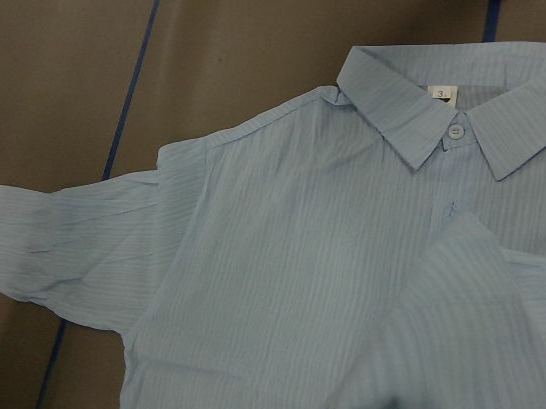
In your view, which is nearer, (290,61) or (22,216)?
(290,61)

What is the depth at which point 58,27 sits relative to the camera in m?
0.665

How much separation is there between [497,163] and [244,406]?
295mm

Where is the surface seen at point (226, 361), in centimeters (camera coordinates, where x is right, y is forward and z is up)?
(-4.2, 42.6, -14.2)

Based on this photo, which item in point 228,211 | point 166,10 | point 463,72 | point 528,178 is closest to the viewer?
point 528,178

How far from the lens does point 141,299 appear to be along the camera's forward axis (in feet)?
1.601

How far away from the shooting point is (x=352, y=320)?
38.5 centimetres

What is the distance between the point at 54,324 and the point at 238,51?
14.60 inches

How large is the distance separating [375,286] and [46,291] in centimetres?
38.8

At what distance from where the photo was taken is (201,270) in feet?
1.519

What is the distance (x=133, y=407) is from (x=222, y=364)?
0.108 meters

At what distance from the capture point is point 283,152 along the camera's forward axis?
0.452 metres

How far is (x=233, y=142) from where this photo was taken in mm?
483

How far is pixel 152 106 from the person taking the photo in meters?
0.546

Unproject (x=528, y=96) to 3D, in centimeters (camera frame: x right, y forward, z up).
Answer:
(20.4, 35.8, 8.6)

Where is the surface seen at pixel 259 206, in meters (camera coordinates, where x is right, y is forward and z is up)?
(-0.013, 0.451, -0.002)

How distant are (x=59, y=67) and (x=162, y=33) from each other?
0.579 feet

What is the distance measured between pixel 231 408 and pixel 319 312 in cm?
11.6

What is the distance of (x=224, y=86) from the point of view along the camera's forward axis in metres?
0.505

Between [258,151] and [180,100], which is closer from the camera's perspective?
[258,151]

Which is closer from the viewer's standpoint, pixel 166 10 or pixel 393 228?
pixel 393 228

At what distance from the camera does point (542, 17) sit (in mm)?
370

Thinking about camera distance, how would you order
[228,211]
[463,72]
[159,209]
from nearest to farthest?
[463,72] → [228,211] → [159,209]
